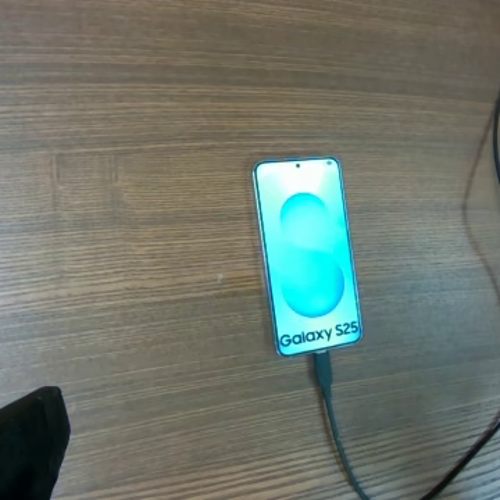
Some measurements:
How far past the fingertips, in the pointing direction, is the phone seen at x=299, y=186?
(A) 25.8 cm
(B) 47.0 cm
A
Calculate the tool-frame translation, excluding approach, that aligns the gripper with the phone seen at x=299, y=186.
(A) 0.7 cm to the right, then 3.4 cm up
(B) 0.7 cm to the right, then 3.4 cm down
B
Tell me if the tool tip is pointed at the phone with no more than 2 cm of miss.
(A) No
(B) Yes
A
